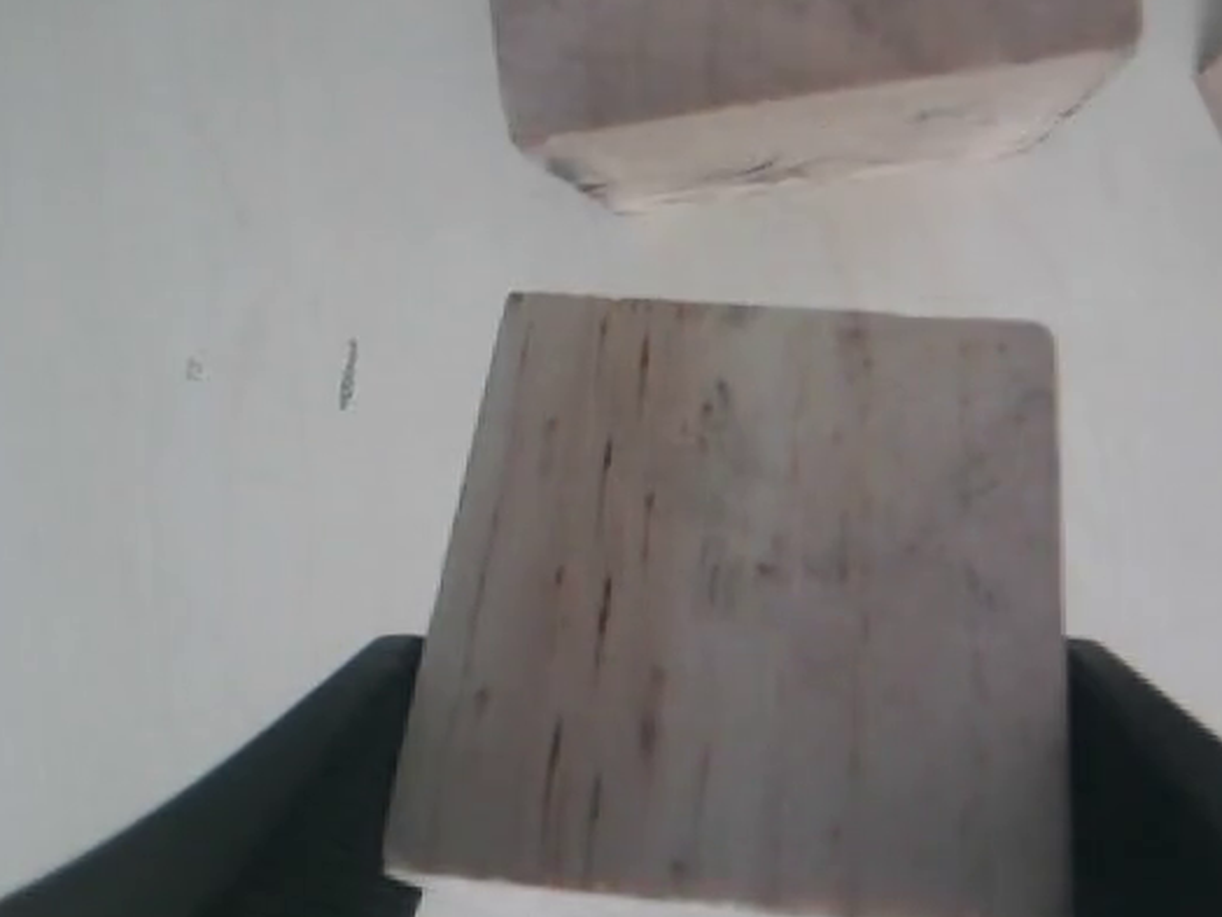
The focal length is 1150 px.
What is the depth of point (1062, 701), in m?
0.094
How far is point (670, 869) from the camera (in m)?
0.075
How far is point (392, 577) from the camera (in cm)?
23.2
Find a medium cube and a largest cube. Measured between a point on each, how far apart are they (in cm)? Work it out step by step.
Medium cube: pixel (742, 612), depth ≈ 9.7 cm
Largest cube: pixel (801, 31), depth ≈ 14.1 cm
Gap across the image ≈ 6.3 cm
Depth gap = 14.1 - 9.7 = 4.4 cm
Total distance = sqrt(gap across the image^2 + depth gap^2) = sqrt(6.3^2 + 4.4^2) = 7.7 cm
